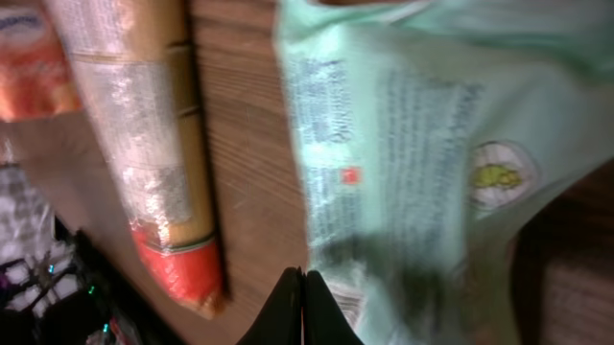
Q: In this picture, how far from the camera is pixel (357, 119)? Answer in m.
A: Around 0.088 metres.
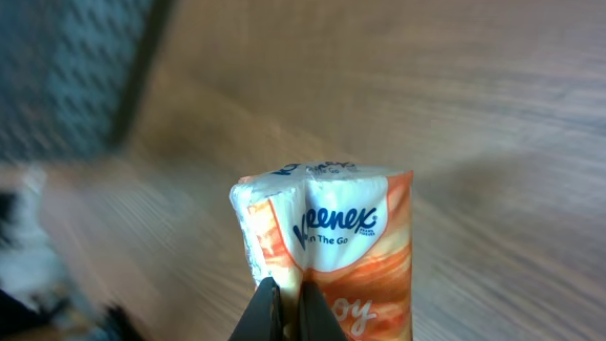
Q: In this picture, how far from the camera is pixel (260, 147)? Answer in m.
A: Around 0.374 metres.
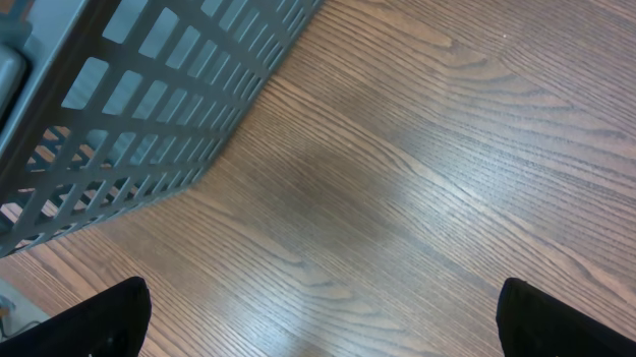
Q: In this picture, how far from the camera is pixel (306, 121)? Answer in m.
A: Around 0.366 metres.
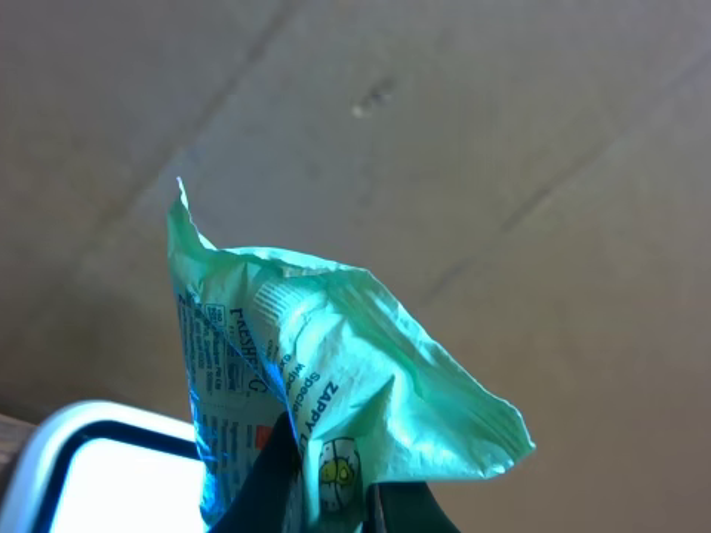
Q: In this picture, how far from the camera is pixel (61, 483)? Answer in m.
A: Around 0.140 metres.
